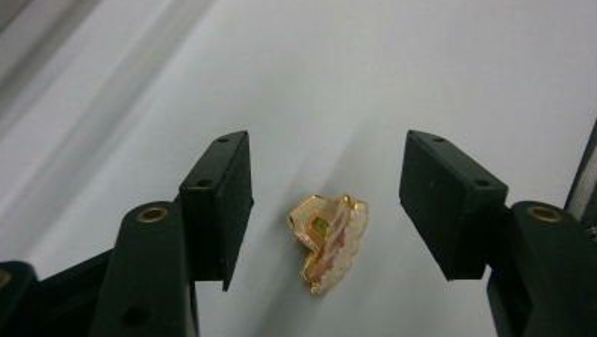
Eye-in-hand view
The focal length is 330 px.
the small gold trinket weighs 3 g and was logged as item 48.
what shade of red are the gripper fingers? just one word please black
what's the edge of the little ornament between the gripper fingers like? scalloped and gold-trimmed
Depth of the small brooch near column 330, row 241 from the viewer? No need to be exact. approx. 12 centimeters
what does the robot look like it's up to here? it seems to be lining up its open gripper to pick up a small gold trinket.
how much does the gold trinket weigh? 3 g
